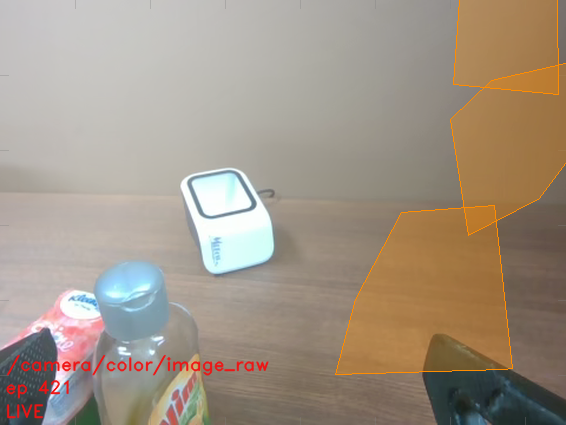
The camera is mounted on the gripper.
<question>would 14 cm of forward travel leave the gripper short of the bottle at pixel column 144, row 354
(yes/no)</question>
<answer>no</answer>
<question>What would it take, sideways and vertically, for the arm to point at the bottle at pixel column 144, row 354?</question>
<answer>left by 4.4 cm, down by 5.9 cm</answer>
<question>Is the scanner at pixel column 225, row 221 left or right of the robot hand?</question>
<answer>left</answer>
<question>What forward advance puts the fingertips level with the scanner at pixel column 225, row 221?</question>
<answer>approx. 32.9 cm</answer>
